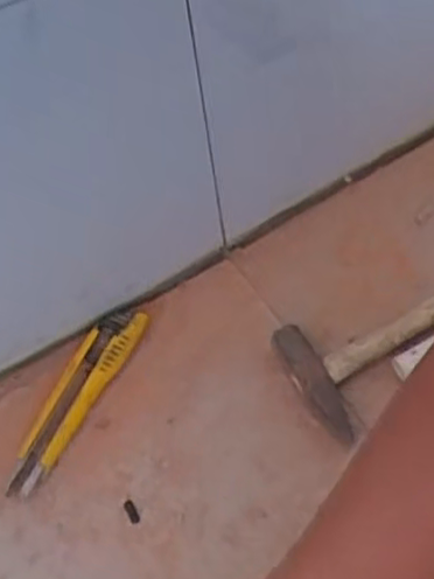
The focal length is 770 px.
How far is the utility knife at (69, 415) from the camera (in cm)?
56.0
